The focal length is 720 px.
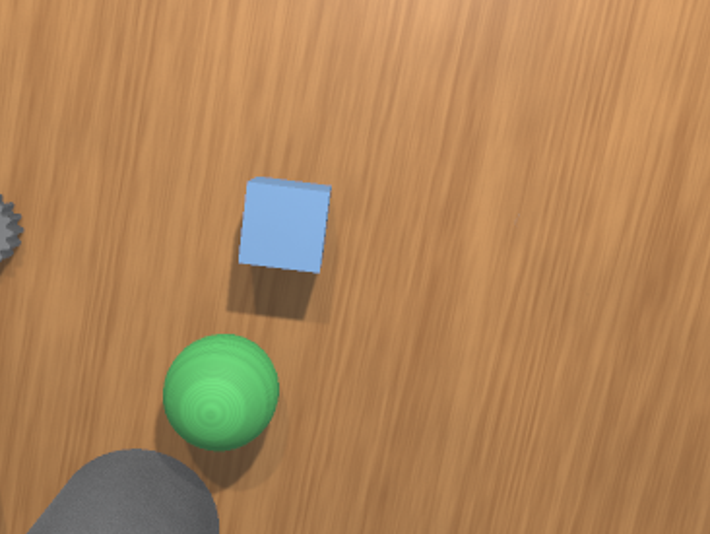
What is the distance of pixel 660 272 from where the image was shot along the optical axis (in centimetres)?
29.2

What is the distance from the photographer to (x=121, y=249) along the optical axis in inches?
11.36

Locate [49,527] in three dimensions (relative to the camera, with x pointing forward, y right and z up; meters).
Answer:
(0.252, -0.102, -0.086)

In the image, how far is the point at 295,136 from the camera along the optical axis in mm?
281

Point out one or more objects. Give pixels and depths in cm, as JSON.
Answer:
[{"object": "ball", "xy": [220, 393], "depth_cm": 25.6}, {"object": "cube", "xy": [284, 224], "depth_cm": 25.8}]

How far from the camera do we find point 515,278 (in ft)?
0.958

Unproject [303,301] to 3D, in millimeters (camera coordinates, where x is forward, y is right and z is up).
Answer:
(293, -20, -14)

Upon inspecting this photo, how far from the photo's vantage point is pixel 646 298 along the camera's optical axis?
0.294 m

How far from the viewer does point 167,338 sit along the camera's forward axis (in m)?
0.296

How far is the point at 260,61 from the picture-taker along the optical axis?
0.275 metres

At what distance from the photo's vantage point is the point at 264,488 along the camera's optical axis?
30.8 cm
